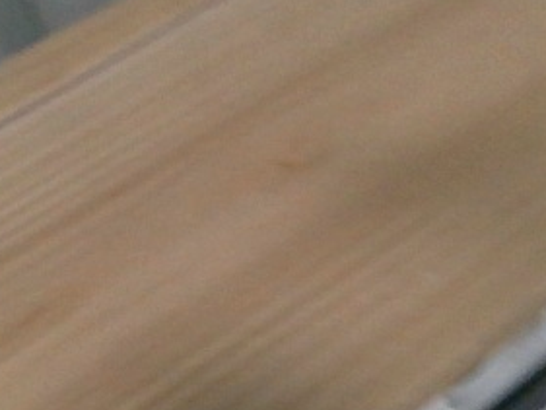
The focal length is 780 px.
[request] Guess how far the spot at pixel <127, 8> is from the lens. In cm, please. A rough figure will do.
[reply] 42 cm
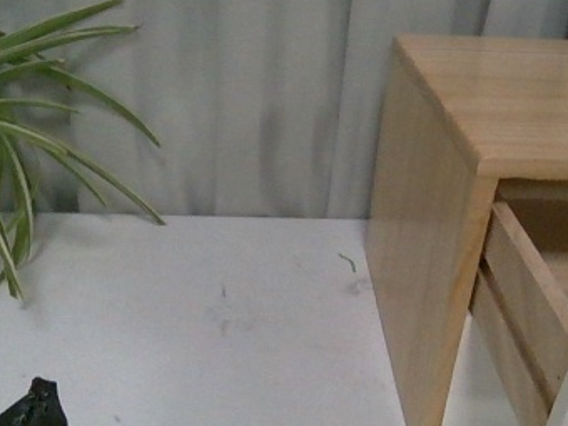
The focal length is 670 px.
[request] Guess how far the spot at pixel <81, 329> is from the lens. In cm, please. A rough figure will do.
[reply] 52 cm
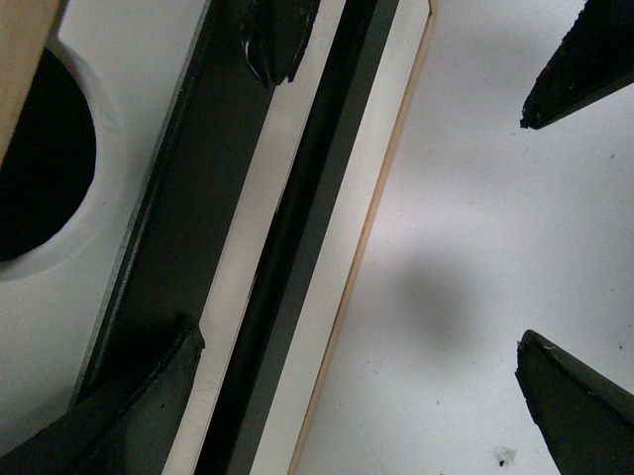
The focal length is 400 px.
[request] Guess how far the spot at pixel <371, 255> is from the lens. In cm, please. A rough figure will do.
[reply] 24 cm
